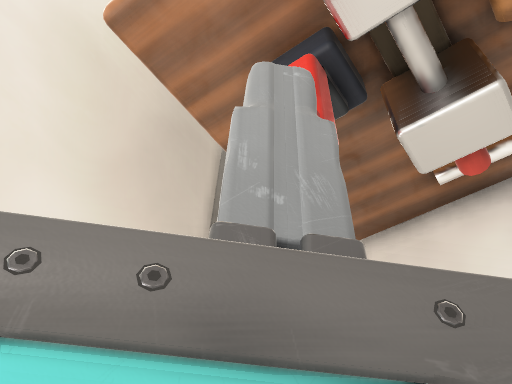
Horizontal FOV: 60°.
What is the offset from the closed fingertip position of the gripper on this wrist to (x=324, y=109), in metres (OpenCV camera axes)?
(0.050, -0.038, 0.220)

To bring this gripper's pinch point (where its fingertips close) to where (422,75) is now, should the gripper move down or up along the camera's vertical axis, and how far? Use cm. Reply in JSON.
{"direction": "up", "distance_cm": 8.7}

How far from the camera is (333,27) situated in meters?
0.503

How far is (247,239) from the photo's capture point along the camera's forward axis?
81 millimetres

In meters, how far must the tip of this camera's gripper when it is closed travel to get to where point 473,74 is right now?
0.368

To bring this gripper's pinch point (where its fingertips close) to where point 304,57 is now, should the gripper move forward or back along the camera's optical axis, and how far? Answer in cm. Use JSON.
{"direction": "forward", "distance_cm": 28.6}

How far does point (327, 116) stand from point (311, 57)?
0.095 meters

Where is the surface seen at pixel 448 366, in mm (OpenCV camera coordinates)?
(25, 23, 59)

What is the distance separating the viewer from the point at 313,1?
19.10 inches

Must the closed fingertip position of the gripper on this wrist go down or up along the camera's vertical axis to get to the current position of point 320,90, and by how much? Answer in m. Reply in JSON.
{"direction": "up", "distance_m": 0.059}

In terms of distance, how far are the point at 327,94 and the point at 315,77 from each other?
19 mm

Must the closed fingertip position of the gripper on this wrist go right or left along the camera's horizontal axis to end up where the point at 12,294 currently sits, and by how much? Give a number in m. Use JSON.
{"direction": "left", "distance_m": 0.037}

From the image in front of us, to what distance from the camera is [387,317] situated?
0.063m

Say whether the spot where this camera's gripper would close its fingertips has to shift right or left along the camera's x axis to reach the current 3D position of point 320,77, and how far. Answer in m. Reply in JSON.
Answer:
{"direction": "right", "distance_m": 0.054}

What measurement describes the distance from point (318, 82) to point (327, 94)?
1.5 centimetres

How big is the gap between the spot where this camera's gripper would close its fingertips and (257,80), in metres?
0.021

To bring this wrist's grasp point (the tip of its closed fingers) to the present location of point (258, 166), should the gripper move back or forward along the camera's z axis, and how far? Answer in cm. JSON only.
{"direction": "back", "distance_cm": 5.1}

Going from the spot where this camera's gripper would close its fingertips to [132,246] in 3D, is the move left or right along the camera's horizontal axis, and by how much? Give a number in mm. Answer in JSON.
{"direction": "left", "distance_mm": 25}

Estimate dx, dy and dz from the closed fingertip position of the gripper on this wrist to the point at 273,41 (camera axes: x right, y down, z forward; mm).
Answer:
(14, -144, 366)

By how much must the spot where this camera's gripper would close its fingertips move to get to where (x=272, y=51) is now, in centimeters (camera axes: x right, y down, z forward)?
(1.3, -13.5, 37.4)
